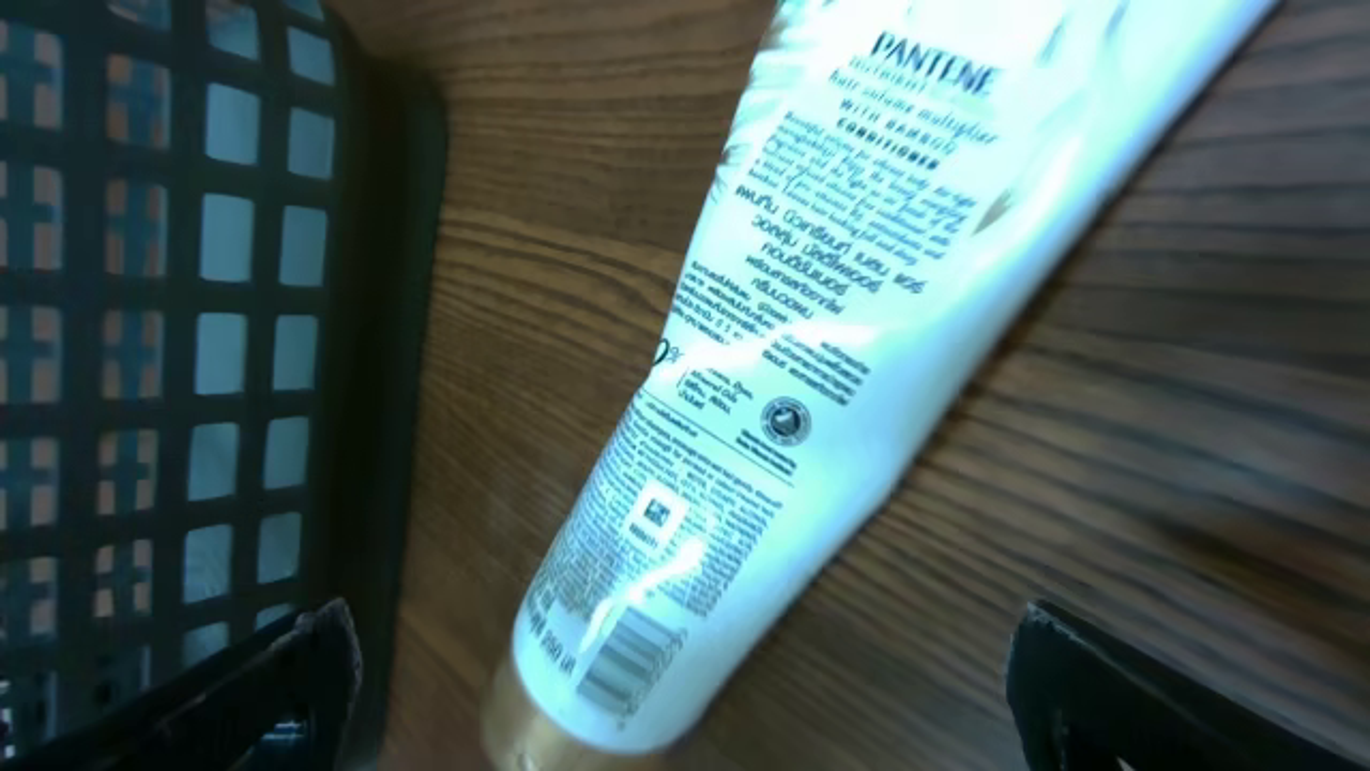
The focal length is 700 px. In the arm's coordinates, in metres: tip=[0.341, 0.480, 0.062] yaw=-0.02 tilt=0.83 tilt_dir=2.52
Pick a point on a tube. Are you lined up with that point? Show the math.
Tube: at (949, 125)
Where the gripper would land if it went straight down: (893, 552)
Gap right in the image ≈ 0.023 m
Gap up in the image ≈ 0.074 m
Image right, in the arm's axes = (cos(yaw), sin(yaw)) = (cos(-0.02), sin(-0.02)) = (1.000, -0.020)
Image up, in the arm's axes = (-sin(yaw), cos(yaw)) = (0.020, 1.000)
Move = gap right × image right + gap up × image up = 0.023 × (1.000, -0.020) + 0.074 × (0.020, 1.000) = (0.024, 0.074) m
New position = tip + move = (0.341, 0.480) + (0.024, 0.074) = (0.365, 0.554) m
Length of the move = √(0.024² + 0.074²) = 0.078 m
Lined up (within 0.02 m)? 0.078 ≥ 0.02, so no
